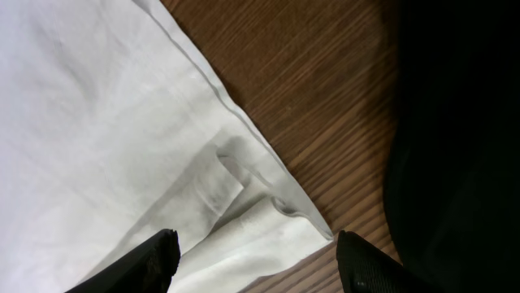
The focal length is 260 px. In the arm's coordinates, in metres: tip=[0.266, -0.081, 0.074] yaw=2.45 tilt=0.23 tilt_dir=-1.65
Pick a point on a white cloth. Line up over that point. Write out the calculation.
White cloth: pixel (138, 157)
Where the gripper would land: (275, 167)
Error right in the picture ≈ -0.099 m
Error up in the picture ≈ 0.001 m
Picture right, in the arm's axes = (cos(yaw), sin(yaw)) = (cos(2.45), sin(2.45)) = (-0.770, 0.638)
Picture up, in the arm's axes = (-sin(yaw), cos(yaw)) = (-0.638, -0.770)
Move = error right × picture right + error up × picture up = -0.099 × (-0.770, 0.638) + 0.001 × (-0.638, -0.770) = (0.076, -0.064) m
Goal = tip + move = (0.266, -0.081) + (0.076, -0.064) = (0.342, -0.145) m
Distance to move = √(0.076² + (-0.064)²) = 0.099 m
Lined up already (within 0.02 m)? 0.099 ≥ 0.02, so no
